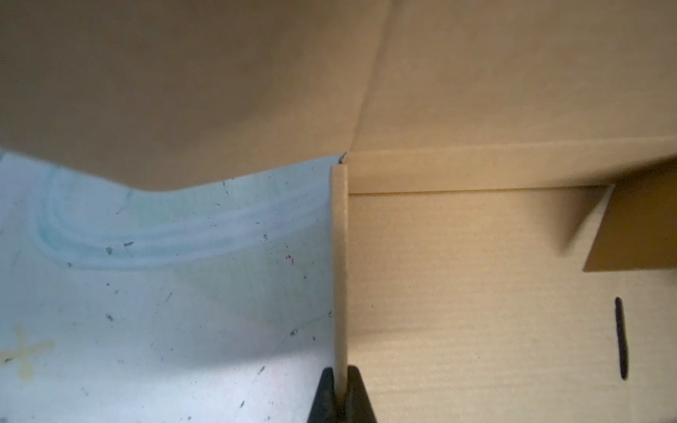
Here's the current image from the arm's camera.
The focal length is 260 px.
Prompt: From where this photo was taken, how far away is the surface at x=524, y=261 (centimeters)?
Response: 13.0 cm.

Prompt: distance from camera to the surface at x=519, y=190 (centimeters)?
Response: 13.2 cm.

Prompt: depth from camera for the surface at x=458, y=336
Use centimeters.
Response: 12.6 cm.

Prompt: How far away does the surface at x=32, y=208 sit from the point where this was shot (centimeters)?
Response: 12.6 cm.

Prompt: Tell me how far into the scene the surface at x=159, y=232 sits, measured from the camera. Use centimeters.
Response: 12.9 cm.

